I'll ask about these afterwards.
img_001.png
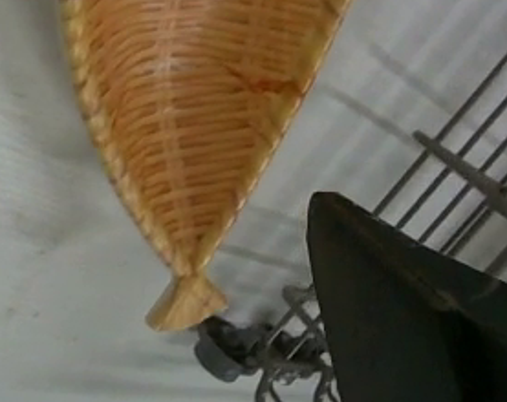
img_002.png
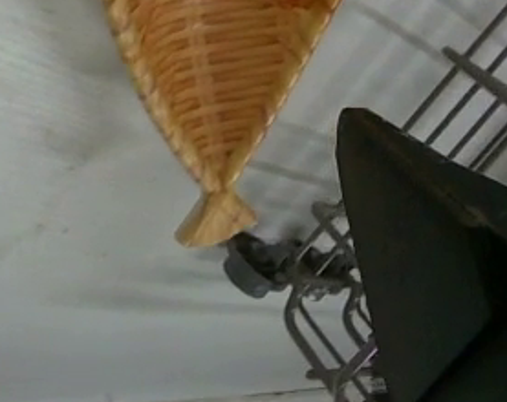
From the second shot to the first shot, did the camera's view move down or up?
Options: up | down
up
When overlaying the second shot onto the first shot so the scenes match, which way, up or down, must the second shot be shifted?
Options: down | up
down
